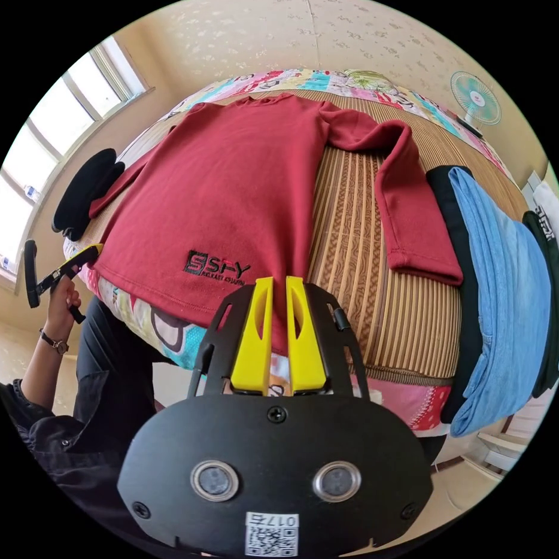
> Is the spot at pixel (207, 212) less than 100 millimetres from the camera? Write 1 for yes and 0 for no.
0
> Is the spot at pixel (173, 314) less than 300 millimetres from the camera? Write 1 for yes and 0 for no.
1
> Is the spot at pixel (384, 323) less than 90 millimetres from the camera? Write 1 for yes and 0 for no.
0
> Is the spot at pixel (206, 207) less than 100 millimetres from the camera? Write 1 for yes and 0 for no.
0
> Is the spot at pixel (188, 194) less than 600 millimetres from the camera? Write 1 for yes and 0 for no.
1
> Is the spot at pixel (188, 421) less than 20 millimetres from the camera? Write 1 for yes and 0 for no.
0
